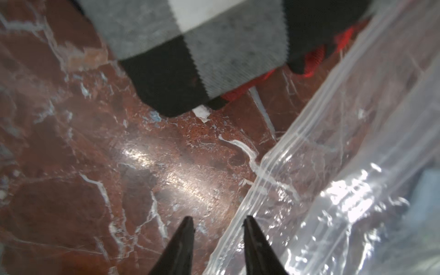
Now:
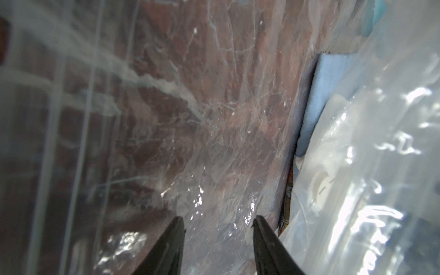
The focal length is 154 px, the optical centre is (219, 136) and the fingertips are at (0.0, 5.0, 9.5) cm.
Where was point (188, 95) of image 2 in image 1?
[294, 190]
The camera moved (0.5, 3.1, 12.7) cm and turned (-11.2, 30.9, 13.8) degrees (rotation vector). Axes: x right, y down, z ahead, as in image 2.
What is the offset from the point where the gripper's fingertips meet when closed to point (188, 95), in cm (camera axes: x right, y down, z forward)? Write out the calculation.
Match in image 1: (294, 190)
Lens distortion: small, but non-square pixels can throw off triangulation
Depth ≈ 8.5 cm
Right of the camera ≈ -1.7 cm
Down from the camera ≈ -2.1 cm
Offset = (right, down, depth) − fingertips = (-1.7, -2.1, 8.5) − (0.0, 5.0, 9.5) = (-1.7, -7.1, -1.0) cm
Would the fingertips close on that exact spot? no
